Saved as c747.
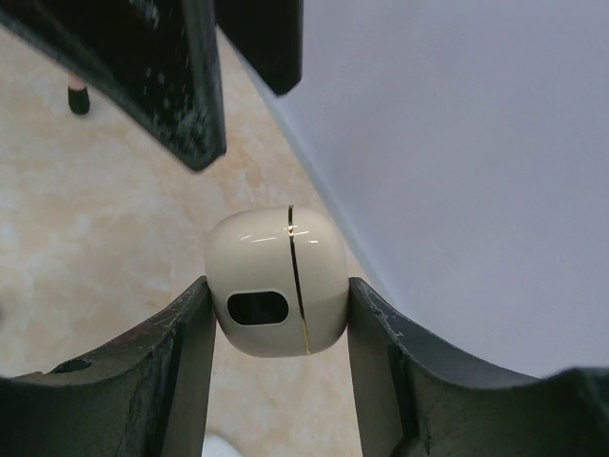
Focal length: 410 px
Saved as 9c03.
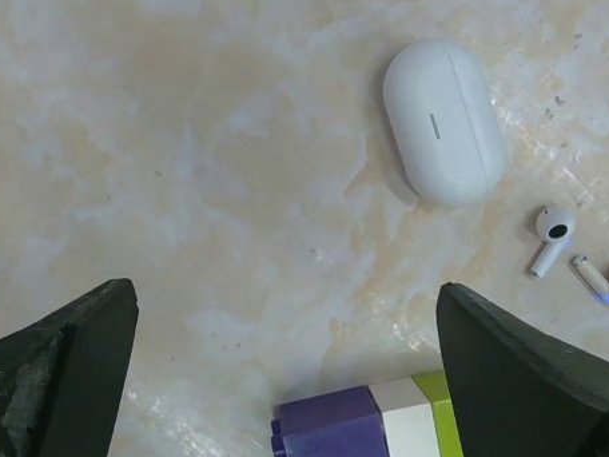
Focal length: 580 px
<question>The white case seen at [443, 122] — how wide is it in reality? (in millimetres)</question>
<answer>39</answer>
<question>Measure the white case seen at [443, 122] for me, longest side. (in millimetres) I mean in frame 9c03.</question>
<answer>66</answer>
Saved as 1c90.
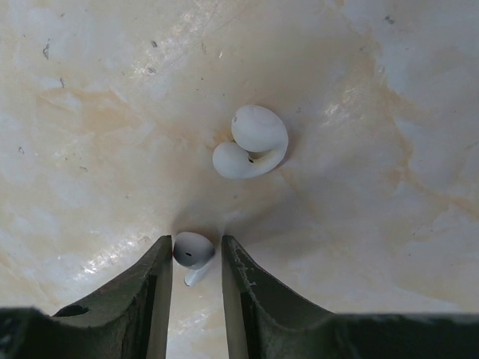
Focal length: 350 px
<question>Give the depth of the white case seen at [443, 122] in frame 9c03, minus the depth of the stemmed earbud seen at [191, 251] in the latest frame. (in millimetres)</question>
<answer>72</answer>
